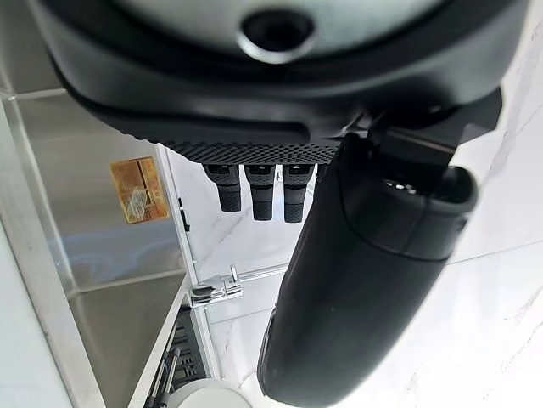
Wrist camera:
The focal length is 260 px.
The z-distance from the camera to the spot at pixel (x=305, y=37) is 4.3 cm.
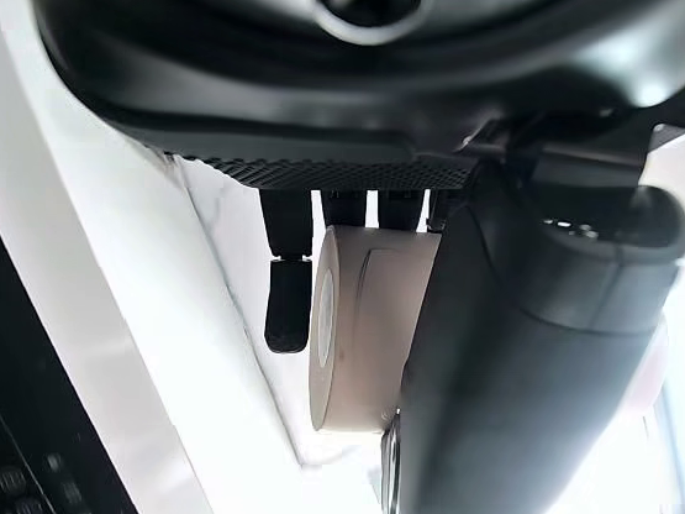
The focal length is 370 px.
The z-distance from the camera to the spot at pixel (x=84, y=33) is 4.9 cm.
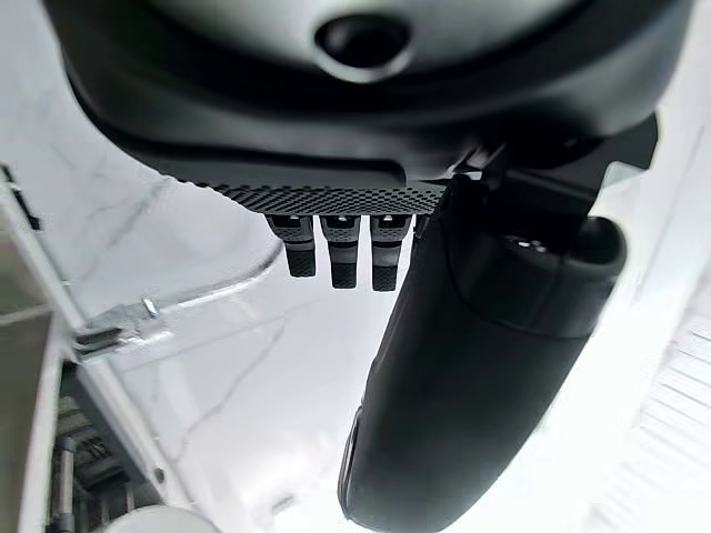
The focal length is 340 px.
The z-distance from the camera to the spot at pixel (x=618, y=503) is 120.2 cm.
